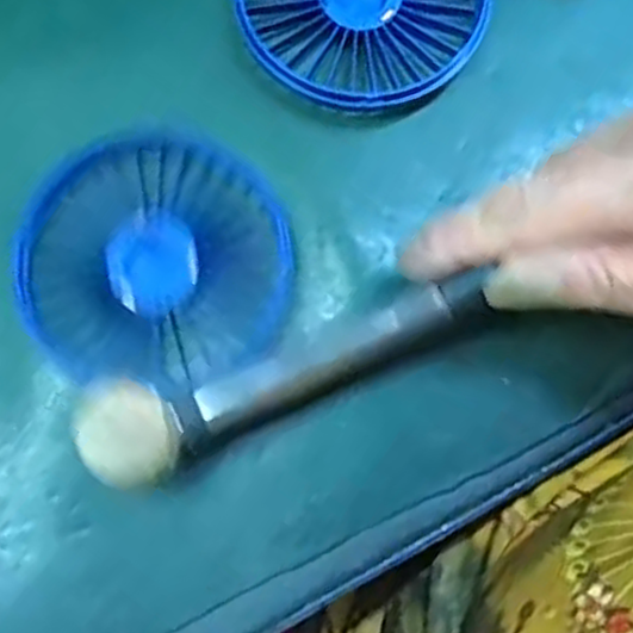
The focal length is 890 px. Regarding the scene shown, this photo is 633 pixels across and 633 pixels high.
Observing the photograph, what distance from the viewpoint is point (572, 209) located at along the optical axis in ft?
0.79

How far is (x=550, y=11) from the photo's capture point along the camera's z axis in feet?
1.06

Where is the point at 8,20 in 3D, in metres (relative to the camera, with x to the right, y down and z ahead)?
(-0.109, -0.105, 0.305)

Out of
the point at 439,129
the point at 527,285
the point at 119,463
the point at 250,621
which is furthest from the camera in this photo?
the point at 439,129

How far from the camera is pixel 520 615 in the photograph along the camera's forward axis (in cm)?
23.6

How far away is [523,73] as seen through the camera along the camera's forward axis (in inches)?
12.54

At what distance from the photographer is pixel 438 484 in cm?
28.8

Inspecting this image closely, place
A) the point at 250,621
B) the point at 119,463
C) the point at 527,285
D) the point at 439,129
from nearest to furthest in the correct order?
the point at 119,463 → the point at 527,285 → the point at 250,621 → the point at 439,129

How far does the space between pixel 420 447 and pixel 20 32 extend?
0.652ft

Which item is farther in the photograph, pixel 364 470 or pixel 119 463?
pixel 364 470

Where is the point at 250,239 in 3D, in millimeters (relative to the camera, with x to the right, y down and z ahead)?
(-22, -26, 294)

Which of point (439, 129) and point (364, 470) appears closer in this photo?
point (364, 470)

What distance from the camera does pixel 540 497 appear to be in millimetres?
313

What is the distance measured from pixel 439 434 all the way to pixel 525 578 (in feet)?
0.19

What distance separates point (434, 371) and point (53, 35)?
0.581 ft

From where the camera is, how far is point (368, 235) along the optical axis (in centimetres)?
30.2

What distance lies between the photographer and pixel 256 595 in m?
0.28

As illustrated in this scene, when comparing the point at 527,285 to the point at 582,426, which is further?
the point at 582,426

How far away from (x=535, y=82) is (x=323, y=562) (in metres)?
0.18

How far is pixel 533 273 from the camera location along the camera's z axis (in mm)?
252

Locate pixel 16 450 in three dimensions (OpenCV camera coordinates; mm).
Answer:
(-97, 43, 284)

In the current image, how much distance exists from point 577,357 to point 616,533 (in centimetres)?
7.6

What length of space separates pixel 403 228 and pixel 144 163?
91mm
